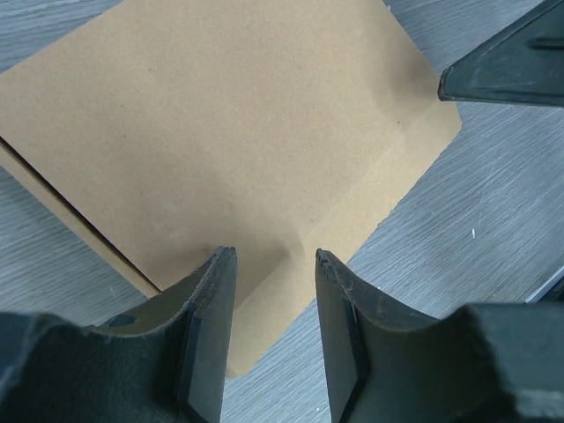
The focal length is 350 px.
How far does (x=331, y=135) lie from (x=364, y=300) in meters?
0.107

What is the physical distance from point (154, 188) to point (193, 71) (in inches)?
2.13

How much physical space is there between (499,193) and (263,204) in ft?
0.833

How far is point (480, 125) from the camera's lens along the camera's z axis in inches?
11.68

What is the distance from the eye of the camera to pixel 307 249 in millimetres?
170

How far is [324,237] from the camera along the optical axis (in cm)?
17.3

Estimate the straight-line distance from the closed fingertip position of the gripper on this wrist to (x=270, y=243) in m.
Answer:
0.013

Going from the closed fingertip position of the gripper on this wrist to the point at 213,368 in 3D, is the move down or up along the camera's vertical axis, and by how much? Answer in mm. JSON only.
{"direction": "down", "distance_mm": 26}

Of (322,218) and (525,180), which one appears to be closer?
(322,218)

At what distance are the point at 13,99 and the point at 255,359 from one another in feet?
0.481

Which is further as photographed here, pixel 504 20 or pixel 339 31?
pixel 504 20

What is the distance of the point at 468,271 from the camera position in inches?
11.62

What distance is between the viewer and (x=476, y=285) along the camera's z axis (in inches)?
11.82

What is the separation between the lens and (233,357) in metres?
0.159

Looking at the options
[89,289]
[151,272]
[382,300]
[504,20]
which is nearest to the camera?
[382,300]

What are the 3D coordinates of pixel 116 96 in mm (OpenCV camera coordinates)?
(-67, -47, 139)

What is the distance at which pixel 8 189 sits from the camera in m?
0.155

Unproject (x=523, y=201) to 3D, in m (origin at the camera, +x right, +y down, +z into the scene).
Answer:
(0.230, -0.011, 0.327)

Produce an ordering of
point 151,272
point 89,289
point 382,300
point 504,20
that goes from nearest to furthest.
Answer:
point 382,300, point 151,272, point 89,289, point 504,20

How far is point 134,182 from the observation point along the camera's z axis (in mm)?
141

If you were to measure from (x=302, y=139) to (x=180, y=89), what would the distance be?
6.0 centimetres

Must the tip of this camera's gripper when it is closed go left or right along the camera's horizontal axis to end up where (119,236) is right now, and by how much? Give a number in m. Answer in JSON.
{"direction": "left", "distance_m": 0.063}

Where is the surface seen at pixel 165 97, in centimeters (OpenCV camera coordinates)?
(-5.0, -4.9, 14.6)

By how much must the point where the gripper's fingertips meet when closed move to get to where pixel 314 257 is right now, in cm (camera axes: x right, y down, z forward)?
(1.9, 0.4, 2.2)

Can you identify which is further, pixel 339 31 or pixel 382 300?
pixel 339 31

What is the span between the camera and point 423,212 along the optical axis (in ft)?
0.884

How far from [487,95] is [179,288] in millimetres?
153
